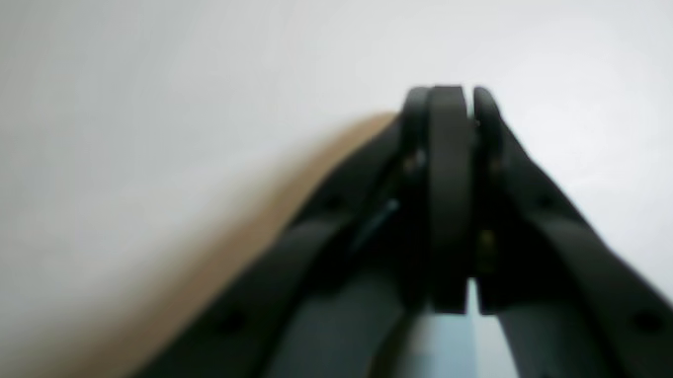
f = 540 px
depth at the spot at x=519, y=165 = 92 mm.
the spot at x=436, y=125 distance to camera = 104 mm.
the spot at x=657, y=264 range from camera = 135 mm.
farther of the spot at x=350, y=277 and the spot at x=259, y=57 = The spot at x=259, y=57.
